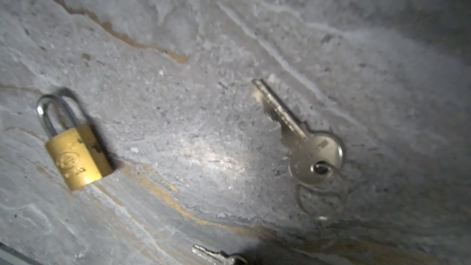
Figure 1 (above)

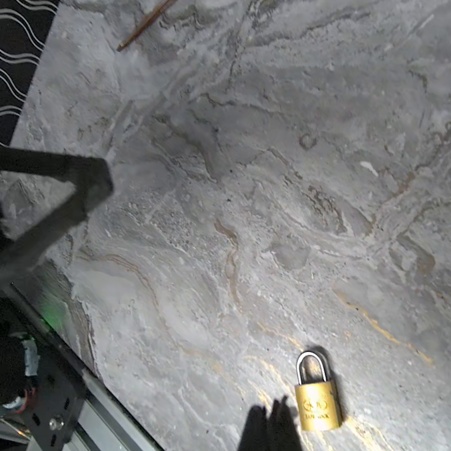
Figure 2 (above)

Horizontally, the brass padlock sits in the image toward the right.
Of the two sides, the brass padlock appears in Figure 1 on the left.
